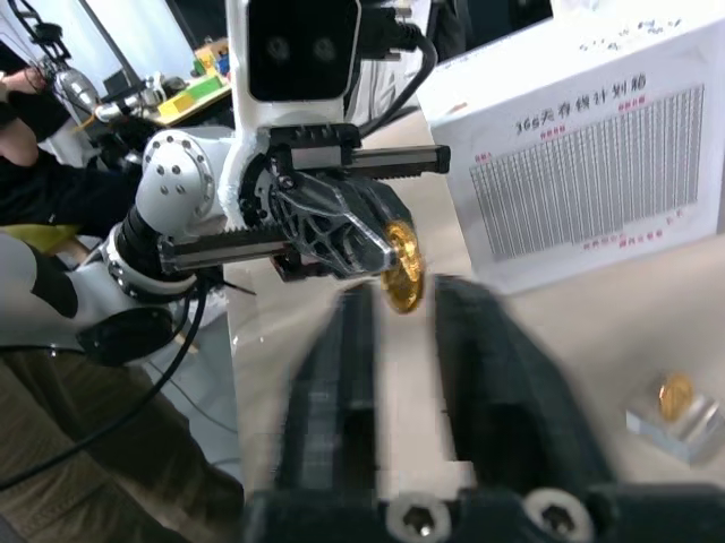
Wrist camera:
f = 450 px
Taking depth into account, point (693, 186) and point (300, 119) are 10 inches apart.
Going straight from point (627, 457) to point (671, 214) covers 6 inches.
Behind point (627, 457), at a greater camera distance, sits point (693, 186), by 2 inches.
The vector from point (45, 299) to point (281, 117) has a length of 9 inches.
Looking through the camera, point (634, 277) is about 12 inches away.
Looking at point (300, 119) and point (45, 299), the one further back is point (45, 299).
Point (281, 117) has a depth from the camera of 7 inches.
